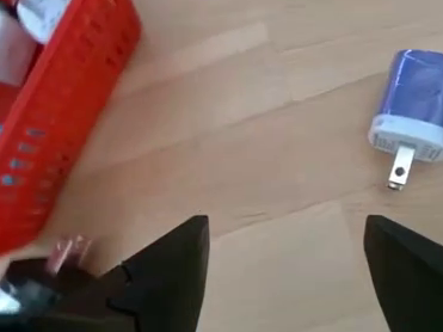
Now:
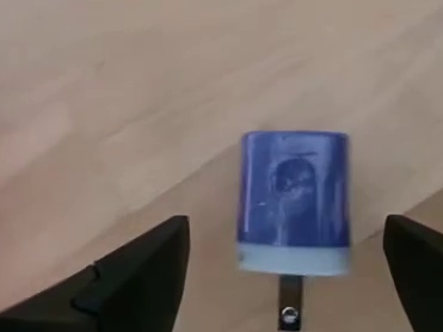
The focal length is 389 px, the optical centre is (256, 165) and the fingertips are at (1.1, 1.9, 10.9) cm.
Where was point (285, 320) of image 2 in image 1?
[391, 179]
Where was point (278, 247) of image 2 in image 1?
[407, 118]
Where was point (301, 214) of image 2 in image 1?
[427, 103]
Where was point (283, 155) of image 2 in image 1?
[425, 65]
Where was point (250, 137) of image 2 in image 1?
[405, 52]
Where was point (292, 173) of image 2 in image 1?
[428, 77]
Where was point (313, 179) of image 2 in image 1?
[441, 83]
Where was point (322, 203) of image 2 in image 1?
out of view
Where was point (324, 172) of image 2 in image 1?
out of view
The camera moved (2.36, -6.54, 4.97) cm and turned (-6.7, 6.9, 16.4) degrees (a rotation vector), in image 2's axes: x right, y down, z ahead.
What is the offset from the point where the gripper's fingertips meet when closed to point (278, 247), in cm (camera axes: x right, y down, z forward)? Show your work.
Same point in image 1: (407, 118)
Lens distortion: small
Corrected for the turn = (407, 118) rotated by (6.7, -6.9, -16.4) degrees = (334, 40)
Parallax in y = 40 - 247 = -207 px
Pixels from centre = 40 - 165 = -125 px
Depth = (focal length * move down - pixels from centre * move ahead) / parallax = (389 * (-6.54) - (-125) * 4.97) / (-207) = (-2544.06 - (-621.25)) / (-207) = -1922.81 / (-207) = 9.3 cm
Right of the camera = (x - centre x) * depth / focal length = (278 - 256) * 9.3 / 389 = 0.5 cm
Down from the camera = (y - centre y) * depth / focal length = (247 - 165) * 9.3 / 389 = 2.0 cm
Offset = (right, down, depth) - fingertips = (0.5, 2.0, 9.3) - (1.1, 1.9, 10.9) = (-0.6, 0.1, -1.6) cm
Would closing now pinch that exact spot? yes
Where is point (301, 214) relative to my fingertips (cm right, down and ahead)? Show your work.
Same point in image 1: (427, 103)
Lens distortion: small
Corrected for the turn = (427, 103) rotated by (6.7, -6.9, -16.4) degrees = (349, 20)
Parallax in y = 20 - 214 = -194 px
Pixels from centre = 20 - 165 = -145 px
Depth = (focal length * move down - pixels from centre * move ahead) / parallax = (389 * (-6.54) - (-145) * 4.97) / (-194) = (-2544.06 - (-720.65)) / (-194) = -1823.41 / (-194) = 9.4 cm
Right of the camera = (x - centre x) * depth / focal length = (301 - 256) * 9.4 / 389 = 1.1 cm
Down from the camera = (y - centre y) * depth / focal length = (214 - 165) * 9.4 / 389 = 1.2 cm
Offset = (right, down, depth) - fingertips = (1.1, 1.2, 9.4) - (1.1, 1.9, 10.9) = (0.0, -0.7, -1.5) cm
Would closing now pinch that exact spot? maybe
